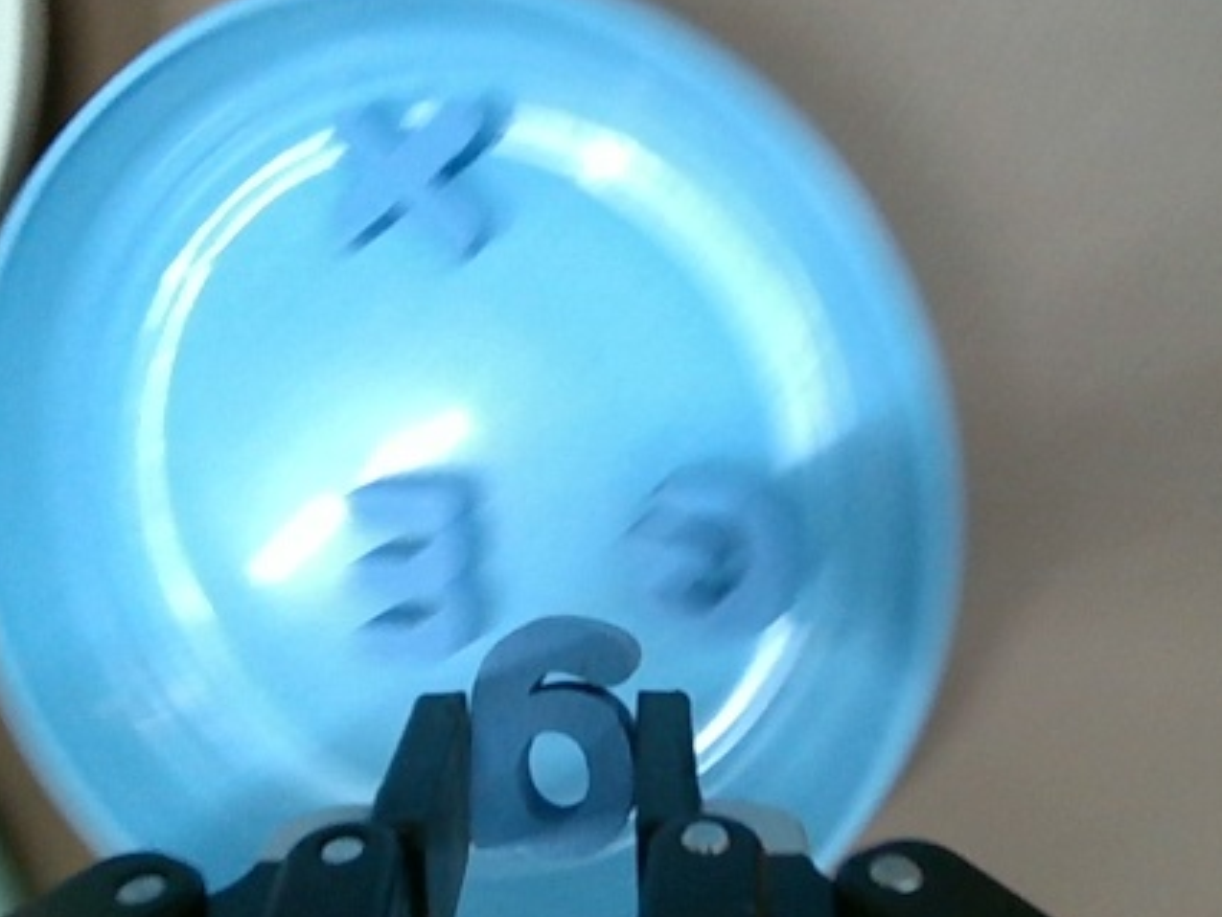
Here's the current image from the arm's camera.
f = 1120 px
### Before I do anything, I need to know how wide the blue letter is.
20mm

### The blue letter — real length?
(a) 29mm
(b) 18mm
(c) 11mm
a

